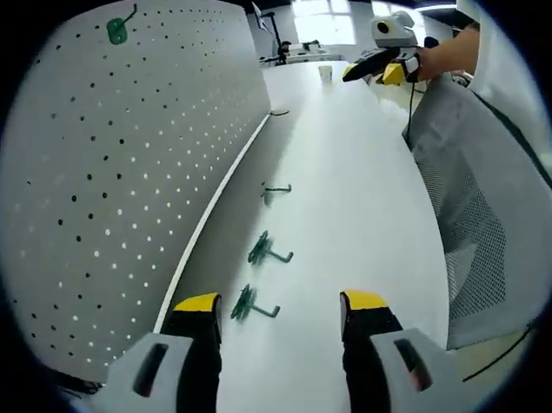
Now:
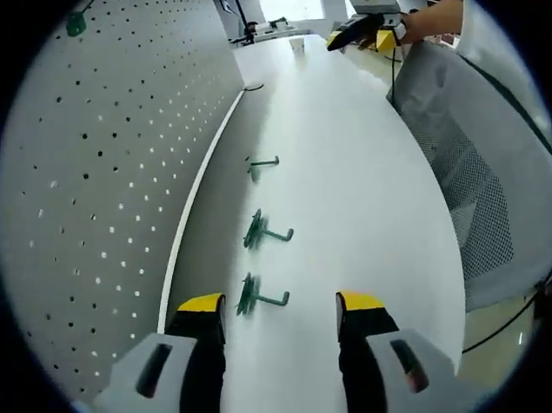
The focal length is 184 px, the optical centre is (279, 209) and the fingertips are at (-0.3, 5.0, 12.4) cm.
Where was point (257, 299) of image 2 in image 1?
[251, 308]
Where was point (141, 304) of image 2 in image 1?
[140, 312]
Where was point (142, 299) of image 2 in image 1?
[142, 307]
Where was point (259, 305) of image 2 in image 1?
[252, 314]
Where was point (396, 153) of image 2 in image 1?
[402, 189]
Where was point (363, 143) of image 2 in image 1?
[372, 178]
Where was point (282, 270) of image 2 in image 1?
[280, 287]
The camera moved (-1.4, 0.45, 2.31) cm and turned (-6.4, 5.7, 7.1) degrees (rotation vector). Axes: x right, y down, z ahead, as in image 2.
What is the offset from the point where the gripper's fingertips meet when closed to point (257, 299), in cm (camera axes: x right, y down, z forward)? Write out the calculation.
In image 1: (251, 308)
Lens distortion: too large to triangulate
Depth by eye ≈ 16.4 cm
Right of the camera ≈ -2.2 cm
Down from the camera ≈ 8.8 cm
Offset = (right, down, depth) - fingertips = (-2.2, 8.8, 16.4) - (-0.3, 5.0, 12.4) = (-1.9, 3.8, 4.0) cm
Between the fingers? no
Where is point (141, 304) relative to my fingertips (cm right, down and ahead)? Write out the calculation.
In image 1: (140, 312)
Lens distortion: too large to triangulate
Depth by eye ≈ 13.7 cm
Right of the camera ≈ -15.0 cm
Down from the camera ≈ 10.4 cm
Offset = (right, down, depth) - fingertips = (-15.0, 10.4, 13.7) - (-0.3, 5.0, 12.4) = (-14.7, 5.4, 1.3) cm
Between the fingers? no
